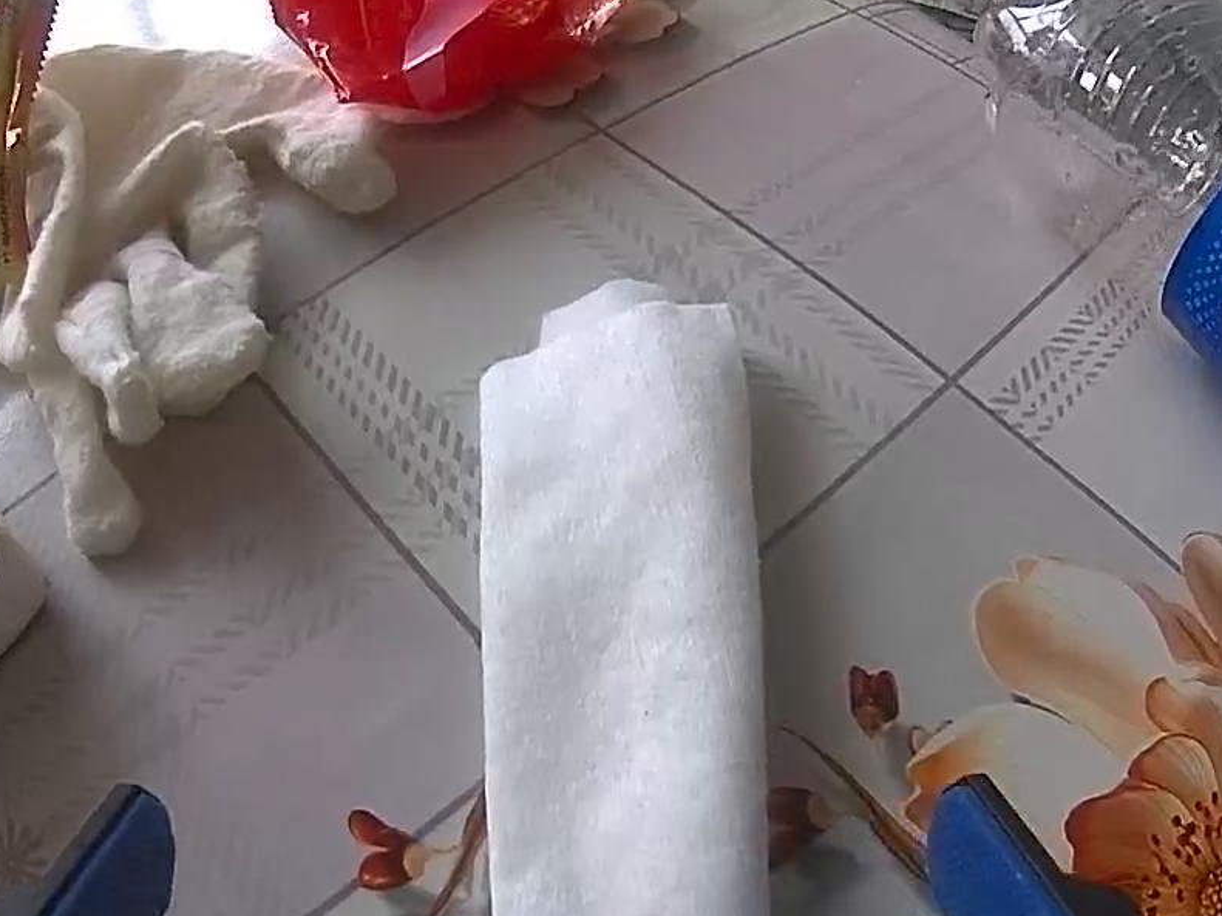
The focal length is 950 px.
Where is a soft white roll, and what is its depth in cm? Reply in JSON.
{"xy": [627, 771], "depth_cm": 12.3}
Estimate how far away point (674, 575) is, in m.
0.135
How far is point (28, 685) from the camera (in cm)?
14.6
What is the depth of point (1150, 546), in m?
0.148
